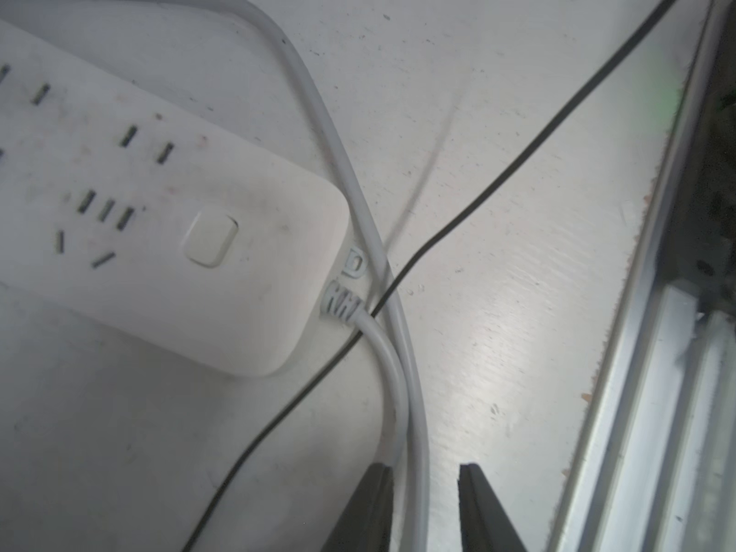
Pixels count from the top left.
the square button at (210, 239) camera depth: 10.9 centimetres
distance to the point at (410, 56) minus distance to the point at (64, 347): 3.0 centimetres
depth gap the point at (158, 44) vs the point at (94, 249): 4.1 centimetres
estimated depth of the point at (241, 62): 14.9 centimetres
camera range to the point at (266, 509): 12.4 centimetres
